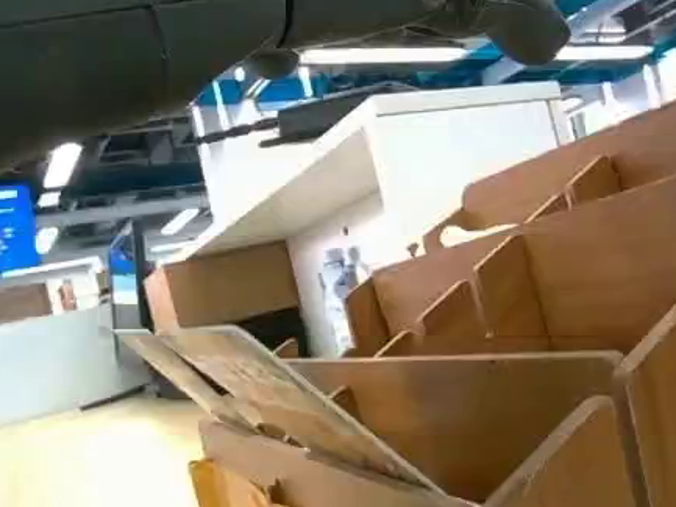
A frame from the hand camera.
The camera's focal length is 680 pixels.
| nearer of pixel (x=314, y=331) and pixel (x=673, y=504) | Pixel (x=673, y=504). |
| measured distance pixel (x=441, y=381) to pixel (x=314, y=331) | 38 in. |
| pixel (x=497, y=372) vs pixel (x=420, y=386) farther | Pixel (x=420, y=386). |
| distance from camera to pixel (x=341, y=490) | 5 in. |
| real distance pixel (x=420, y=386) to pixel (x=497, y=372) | 1 in. |
